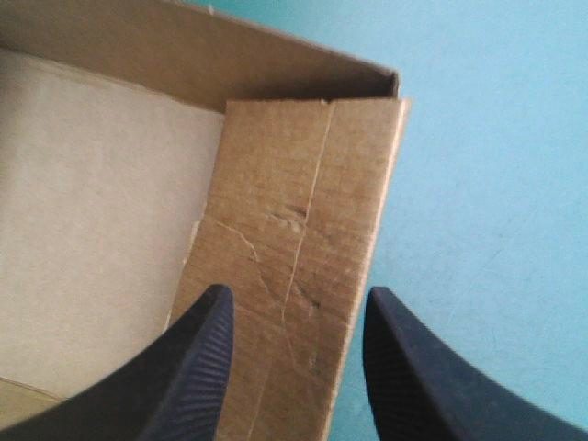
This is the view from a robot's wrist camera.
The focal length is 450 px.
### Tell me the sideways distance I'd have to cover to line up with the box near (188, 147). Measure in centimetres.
Left 6 centimetres

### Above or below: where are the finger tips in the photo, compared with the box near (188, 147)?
Below

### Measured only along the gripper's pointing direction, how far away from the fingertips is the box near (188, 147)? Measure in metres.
0.15 metres

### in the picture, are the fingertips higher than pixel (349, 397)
Yes

